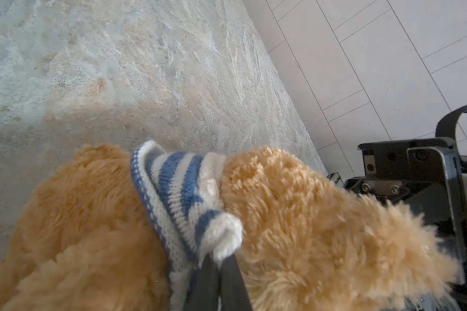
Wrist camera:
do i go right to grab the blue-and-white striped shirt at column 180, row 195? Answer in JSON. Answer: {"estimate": false}
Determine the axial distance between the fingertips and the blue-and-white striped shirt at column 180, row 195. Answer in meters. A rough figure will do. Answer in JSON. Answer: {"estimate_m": 0.03}
